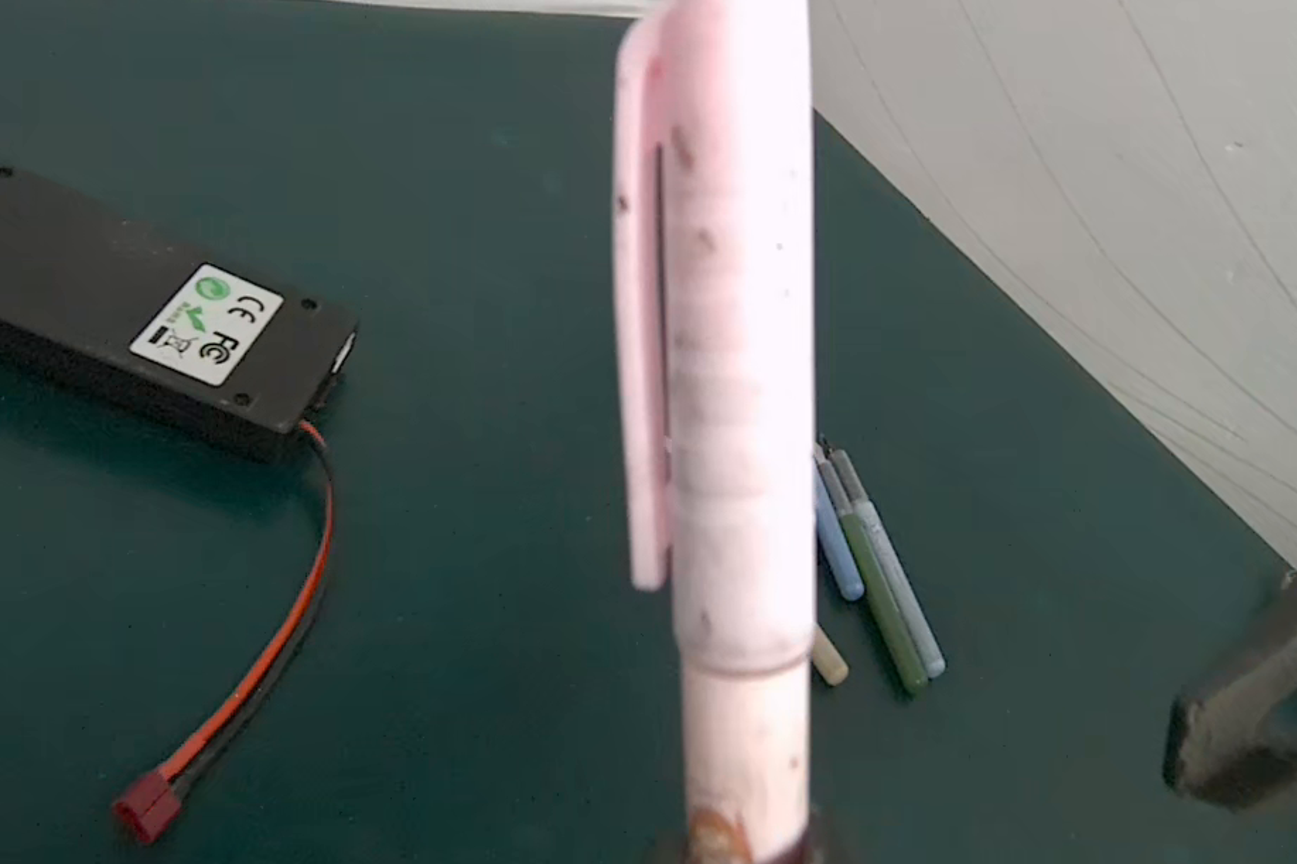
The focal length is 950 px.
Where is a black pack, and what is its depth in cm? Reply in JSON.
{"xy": [48, 286], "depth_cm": 32.4}
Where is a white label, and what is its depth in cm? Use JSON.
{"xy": [210, 321], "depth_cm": 34.4}
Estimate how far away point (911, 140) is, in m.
0.779
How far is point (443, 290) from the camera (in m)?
0.446
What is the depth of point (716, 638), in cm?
8.4
